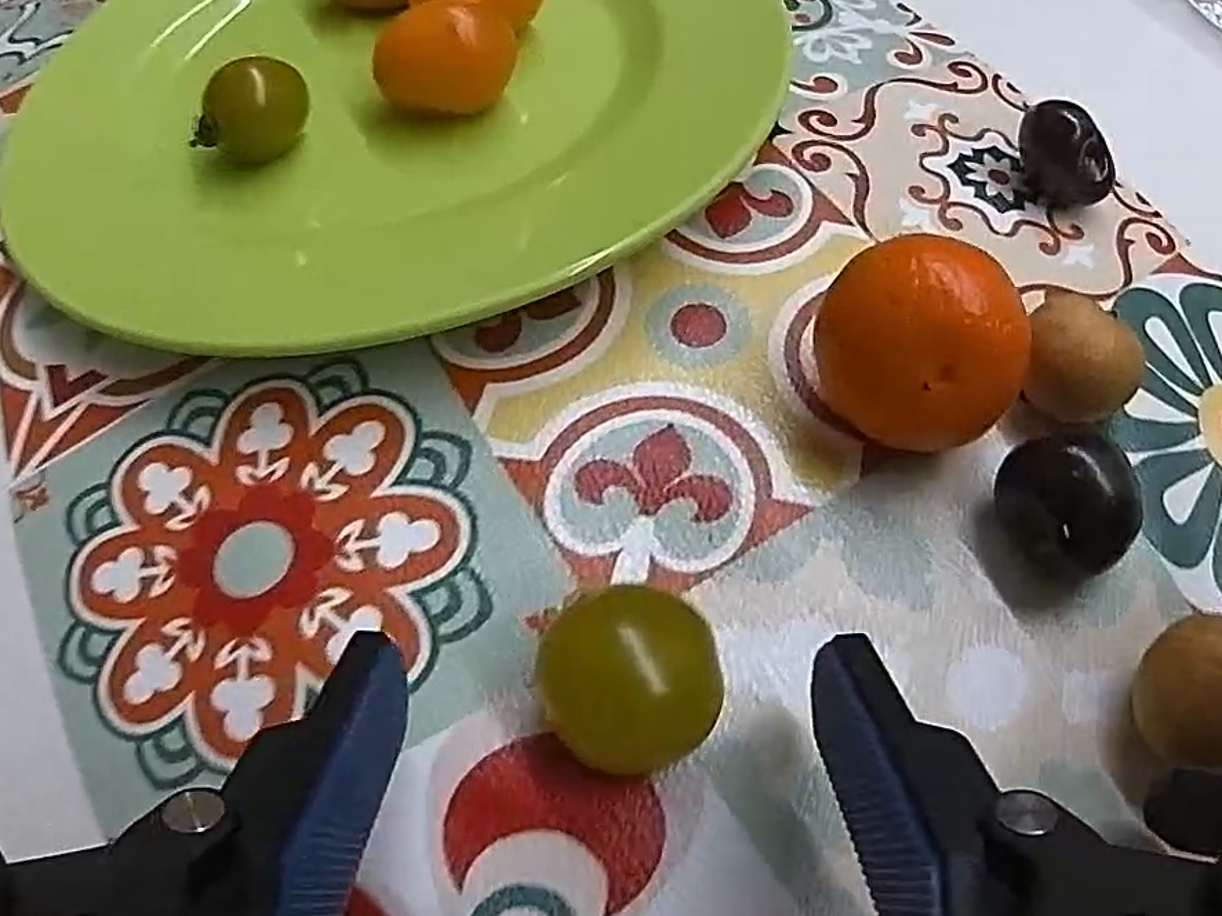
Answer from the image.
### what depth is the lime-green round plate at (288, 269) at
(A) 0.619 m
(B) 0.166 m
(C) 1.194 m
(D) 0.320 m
(B)

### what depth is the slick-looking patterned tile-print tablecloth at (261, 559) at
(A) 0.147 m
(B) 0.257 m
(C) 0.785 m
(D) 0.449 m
(A)

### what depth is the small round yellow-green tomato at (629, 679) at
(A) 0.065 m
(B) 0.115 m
(B)

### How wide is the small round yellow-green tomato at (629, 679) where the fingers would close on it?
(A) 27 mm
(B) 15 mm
(A)

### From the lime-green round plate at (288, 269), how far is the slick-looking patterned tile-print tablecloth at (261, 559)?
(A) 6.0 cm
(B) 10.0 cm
(A)

